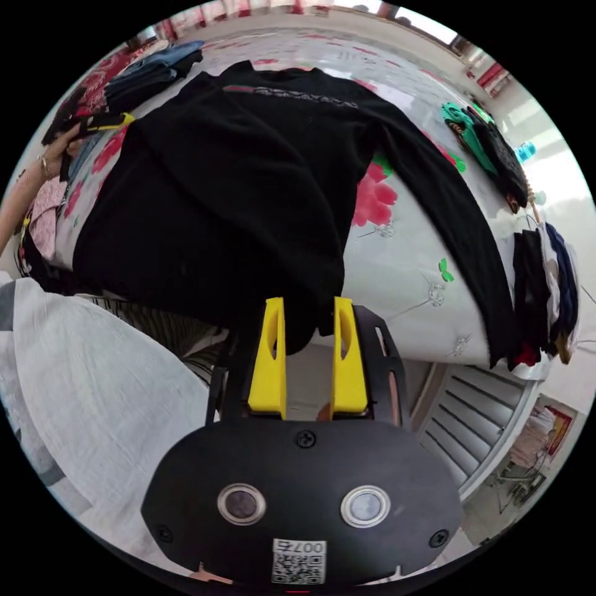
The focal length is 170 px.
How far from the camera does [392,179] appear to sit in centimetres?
21.4

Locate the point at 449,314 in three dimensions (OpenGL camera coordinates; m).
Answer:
(0.244, -0.016, -0.219)

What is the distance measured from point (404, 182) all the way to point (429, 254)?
0.128m

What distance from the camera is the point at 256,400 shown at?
6.1 centimetres

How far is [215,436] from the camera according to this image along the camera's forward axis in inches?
1.70

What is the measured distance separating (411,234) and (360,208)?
87 millimetres

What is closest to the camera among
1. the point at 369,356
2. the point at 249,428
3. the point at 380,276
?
the point at 249,428

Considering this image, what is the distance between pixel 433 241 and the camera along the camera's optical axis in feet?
0.717

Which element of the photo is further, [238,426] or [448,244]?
[448,244]

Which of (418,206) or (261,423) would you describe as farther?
(418,206)

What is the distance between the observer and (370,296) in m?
0.212

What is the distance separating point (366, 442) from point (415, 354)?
257 mm

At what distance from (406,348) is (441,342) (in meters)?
0.071

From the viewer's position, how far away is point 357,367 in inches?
2.78

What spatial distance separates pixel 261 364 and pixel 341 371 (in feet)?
0.115

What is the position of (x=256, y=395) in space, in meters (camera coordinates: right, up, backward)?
(-0.017, -0.036, -0.062)

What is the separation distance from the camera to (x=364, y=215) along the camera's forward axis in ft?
0.695

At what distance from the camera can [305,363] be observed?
1087 millimetres

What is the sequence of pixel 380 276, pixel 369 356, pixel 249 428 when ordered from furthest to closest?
pixel 380 276, pixel 369 356, pixel 249 428

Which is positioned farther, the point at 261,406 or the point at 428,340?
the point at 428,340

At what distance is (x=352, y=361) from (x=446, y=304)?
0.839ft

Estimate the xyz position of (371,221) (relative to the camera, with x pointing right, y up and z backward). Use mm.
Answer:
(100, 115, -212)

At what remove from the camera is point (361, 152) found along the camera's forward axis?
0.654ft
